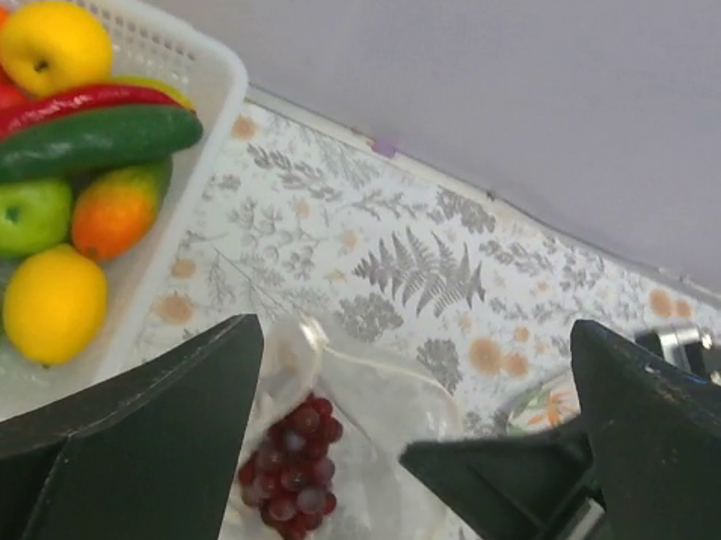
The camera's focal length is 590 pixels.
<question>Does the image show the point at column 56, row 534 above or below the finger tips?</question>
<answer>Below.</answer>
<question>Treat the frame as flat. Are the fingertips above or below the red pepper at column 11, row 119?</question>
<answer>Below.</answer>
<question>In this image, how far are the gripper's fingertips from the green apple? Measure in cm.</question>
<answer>40.3</answer>
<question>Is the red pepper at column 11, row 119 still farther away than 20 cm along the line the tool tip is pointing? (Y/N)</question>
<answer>Y.</answer>
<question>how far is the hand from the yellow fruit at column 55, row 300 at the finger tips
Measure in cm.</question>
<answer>38.0</answer>
